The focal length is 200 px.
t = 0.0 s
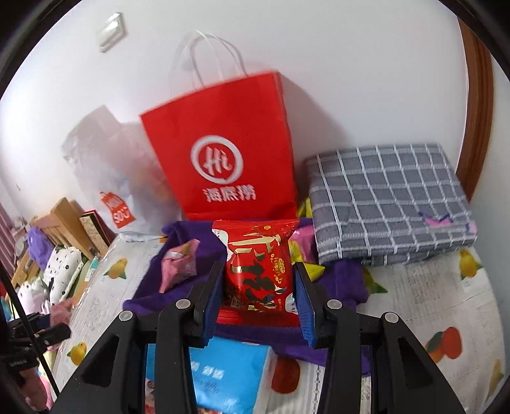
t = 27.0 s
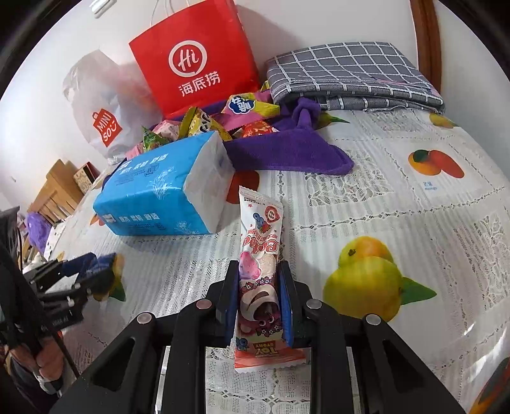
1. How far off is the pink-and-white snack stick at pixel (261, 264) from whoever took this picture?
It's 0.107 m away.
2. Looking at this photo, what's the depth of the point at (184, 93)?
The point at (184, 93) sits about 0.334 m away.
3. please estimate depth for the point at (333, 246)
About 0.127 m from the camera.
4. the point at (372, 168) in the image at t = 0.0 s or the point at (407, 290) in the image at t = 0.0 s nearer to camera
The point at (407, 290) in the image at t = 0.0 s, I think.
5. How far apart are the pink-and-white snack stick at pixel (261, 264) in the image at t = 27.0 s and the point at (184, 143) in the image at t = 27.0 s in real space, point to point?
Roughly 0.136 m.
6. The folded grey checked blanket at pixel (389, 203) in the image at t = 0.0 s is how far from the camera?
It's 0.275 m away.
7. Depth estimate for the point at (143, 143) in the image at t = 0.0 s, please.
The depth is 0.346 m.
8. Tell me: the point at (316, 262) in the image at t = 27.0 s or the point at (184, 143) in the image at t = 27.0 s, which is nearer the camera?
The point at (316, 262) in the image at t = 27.0 s, I think.
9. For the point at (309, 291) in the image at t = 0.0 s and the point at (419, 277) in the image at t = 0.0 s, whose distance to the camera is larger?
The point at (419, 277) in the image at t = 0.0 s sits farther back.
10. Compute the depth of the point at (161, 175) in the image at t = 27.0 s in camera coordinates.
I'd say 0.140 m.
